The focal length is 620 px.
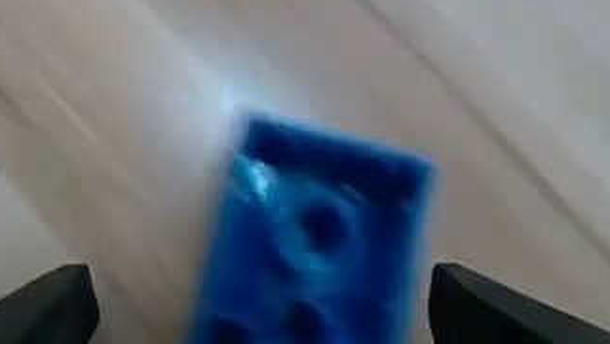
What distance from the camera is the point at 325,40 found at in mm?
127

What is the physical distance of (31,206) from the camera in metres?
0.109

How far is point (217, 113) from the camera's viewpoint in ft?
0.394

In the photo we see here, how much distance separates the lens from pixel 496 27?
137mm

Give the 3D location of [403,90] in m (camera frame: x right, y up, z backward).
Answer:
(0.019, 0.016, -0.130)

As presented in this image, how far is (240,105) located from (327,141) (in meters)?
0.018

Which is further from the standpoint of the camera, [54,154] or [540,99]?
[540,99]

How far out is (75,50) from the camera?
0.378 feet

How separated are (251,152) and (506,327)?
0.180 feet

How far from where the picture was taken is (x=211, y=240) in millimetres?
116

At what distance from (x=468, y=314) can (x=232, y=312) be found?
41mm

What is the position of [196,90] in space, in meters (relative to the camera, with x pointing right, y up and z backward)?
(-0.021, 0.016, -0.120)

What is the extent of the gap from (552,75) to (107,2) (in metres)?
0.092

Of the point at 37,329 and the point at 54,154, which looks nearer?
the point at 37,329

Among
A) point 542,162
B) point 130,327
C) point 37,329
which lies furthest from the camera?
point 542,162

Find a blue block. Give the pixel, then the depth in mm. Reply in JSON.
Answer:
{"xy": [301, 325], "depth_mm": 117}

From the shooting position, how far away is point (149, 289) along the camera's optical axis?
0.112m

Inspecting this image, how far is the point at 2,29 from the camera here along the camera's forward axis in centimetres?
11.2
